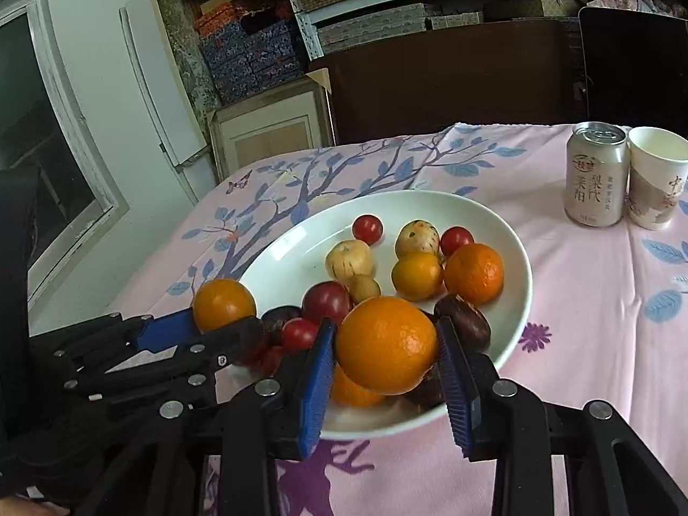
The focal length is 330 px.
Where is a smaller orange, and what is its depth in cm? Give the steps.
Pixel: (475, 266)
Edges: (448, 258), (502, 286)
Size in the image = √((502 − 448)² + (286 − 258)²) = 61 px
Physical size ≈ 4.4 cm
Distance from the camera = focal length × physical size ÷ size in the image = 330 × 4.4 ÷ 61 = 23.8 cm
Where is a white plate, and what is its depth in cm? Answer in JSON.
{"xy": [283, 273], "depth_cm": 32.1}
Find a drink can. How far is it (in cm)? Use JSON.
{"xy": [597, 148], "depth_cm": 23.2}
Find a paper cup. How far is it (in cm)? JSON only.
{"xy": [650, 155], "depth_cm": 20.4}
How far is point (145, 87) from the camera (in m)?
0.984
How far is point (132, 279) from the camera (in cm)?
42.1
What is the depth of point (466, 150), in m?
0.451
